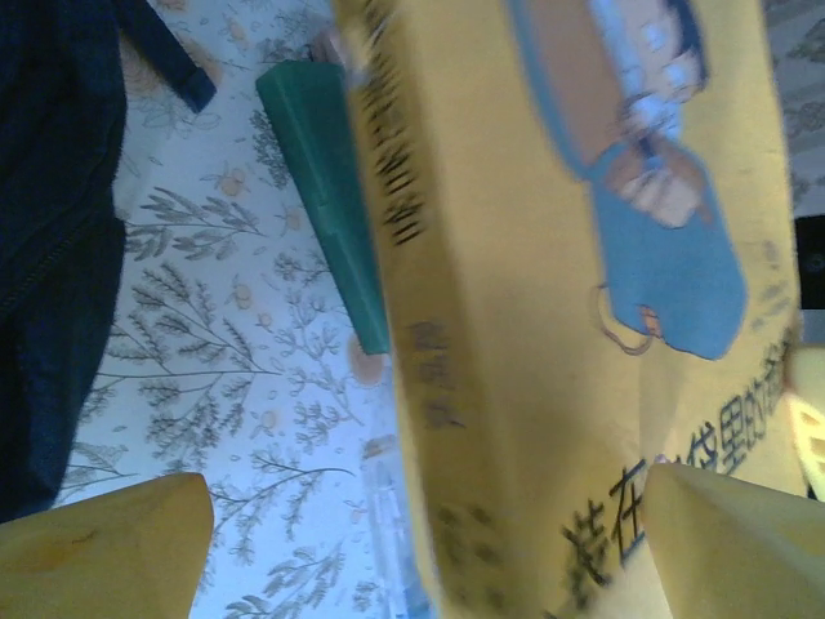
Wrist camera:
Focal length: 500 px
With sorted(objs, key=lambda o: -o.x), would the bag at <61, 76> appear after or before a detection at the image's centre column?
After
On a centred gripper, which side is a bumper pad against the bag at <61, 76> least needed, right or left?
Right
Suppose a robot must pull the yellow book at <574, 167>, not push it, so it lines up with the image centre. Which side of the yellow book at <574, 167> should the gripper hold, right or left?
Left
If someone blew on the yellow book at <574, 167> from the side facing away from the middle of the photo, which way would it drift in the image, right or left?
Left
